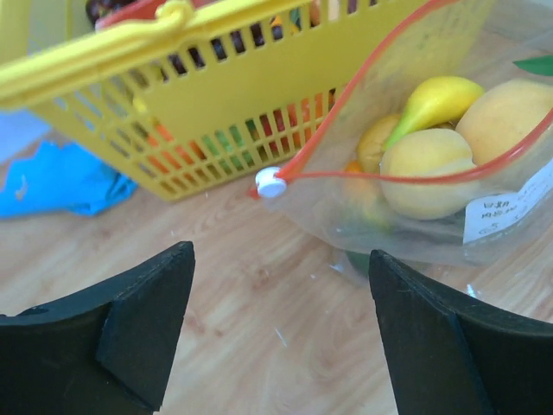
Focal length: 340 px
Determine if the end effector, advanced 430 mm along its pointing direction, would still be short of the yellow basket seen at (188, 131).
no

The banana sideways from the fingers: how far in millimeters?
113 mm right

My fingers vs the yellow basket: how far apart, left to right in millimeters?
92 mm left

